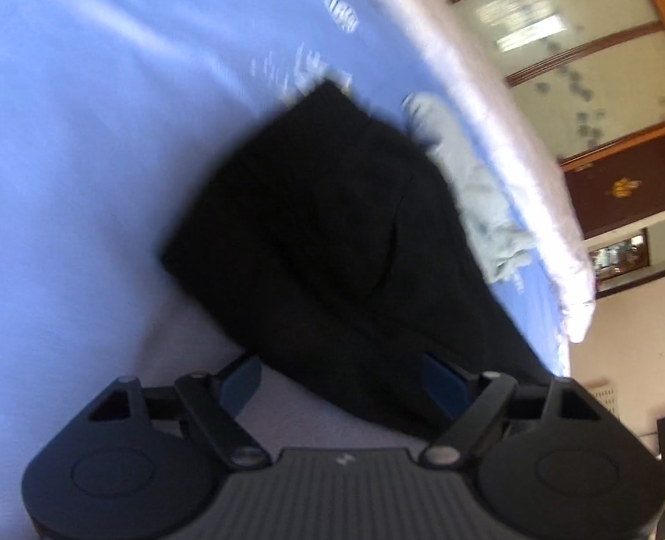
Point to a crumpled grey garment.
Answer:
(474, 189)

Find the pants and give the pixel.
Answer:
[328, 242]

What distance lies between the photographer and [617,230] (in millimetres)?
1949

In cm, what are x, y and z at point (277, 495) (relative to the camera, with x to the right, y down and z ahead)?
(-1.0, 3.8, 4.8)

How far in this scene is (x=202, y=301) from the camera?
15.3 centimetres

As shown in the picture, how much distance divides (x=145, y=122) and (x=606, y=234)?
2970 millimetres

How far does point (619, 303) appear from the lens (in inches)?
64.99

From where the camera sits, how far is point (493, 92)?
80.8 centimetres

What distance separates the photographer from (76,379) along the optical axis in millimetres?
101

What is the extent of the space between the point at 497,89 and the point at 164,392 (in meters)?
1.196

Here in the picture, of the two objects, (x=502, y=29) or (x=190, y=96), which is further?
(x=502, y=29)

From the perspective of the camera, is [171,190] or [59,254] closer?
[59,254]

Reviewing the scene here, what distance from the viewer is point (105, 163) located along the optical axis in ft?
0.448

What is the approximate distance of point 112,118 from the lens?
144 mm

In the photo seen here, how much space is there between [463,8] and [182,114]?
75.58 inches

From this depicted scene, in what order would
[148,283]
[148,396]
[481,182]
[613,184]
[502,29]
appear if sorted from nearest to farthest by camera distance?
[148,396] → [148,283] → [481,182] → [502,29] → [613,184]

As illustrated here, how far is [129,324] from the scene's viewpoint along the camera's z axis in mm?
127

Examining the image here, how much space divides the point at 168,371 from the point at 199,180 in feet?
0.345

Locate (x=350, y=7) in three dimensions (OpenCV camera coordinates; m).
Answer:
(0.026, -0.459, 0.454)
